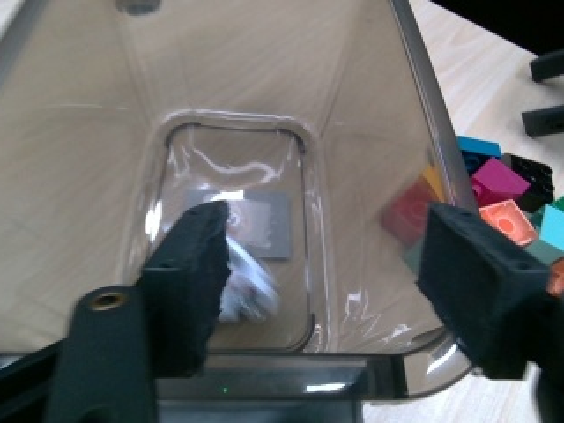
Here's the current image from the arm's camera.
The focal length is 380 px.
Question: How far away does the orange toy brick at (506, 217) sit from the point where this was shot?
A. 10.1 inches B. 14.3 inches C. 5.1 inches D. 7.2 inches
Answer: A

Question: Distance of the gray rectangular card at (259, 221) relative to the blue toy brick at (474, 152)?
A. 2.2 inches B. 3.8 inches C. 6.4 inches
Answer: C

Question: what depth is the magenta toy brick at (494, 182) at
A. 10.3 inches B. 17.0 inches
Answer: A

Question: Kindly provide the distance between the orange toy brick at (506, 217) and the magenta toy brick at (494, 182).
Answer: 1.0 inches.

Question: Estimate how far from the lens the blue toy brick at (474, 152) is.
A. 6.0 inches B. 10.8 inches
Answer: B

